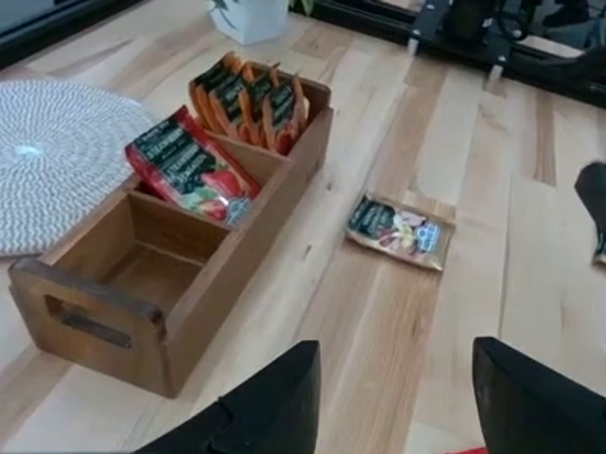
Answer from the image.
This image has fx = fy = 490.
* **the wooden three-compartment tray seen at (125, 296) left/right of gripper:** left
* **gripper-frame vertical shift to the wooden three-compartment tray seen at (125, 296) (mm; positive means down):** 26
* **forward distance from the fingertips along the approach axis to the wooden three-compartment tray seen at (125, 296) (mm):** 103
